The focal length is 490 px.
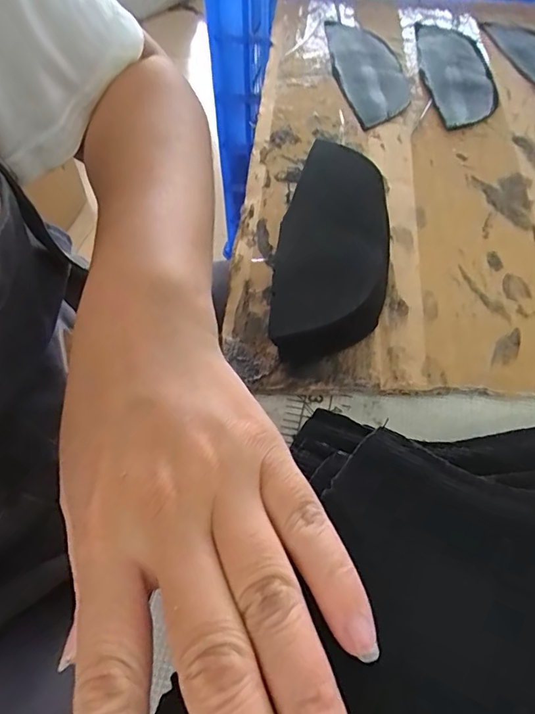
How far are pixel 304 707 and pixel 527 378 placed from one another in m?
0.150

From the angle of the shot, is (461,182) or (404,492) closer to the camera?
(404,492)

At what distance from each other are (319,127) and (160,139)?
11.4 centimetres

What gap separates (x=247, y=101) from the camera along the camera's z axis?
0.545 meters

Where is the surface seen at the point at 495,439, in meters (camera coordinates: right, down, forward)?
(0.080, 0.029, 0.172)

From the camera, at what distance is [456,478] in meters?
0.151

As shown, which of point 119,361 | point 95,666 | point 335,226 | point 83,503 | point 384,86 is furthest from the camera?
point 384,86

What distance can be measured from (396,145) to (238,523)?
252 millimetres

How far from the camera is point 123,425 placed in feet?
0.492

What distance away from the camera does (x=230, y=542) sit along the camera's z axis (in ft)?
0.430

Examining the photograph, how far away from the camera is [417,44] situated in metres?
0.367

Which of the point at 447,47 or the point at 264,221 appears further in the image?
the point at 447,47

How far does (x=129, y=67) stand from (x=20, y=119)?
0.221ft

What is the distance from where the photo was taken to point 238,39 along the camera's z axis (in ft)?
1.697

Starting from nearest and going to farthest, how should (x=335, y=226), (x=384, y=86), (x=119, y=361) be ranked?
(x=119, y=361) < (x=335, y=226) < (x=384, y=86)

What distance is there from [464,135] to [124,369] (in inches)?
10.06

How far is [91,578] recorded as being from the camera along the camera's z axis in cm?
13.0

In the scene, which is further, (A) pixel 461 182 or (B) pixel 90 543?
(A) pixel 461 182

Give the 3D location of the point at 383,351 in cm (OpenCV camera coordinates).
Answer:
(4.9, -0.2, 20.9)

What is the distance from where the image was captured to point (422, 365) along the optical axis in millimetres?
203

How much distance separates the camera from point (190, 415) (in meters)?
0.150

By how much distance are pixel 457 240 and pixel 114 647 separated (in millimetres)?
223

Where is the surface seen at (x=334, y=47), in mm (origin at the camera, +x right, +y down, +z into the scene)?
(49, -227, 361)
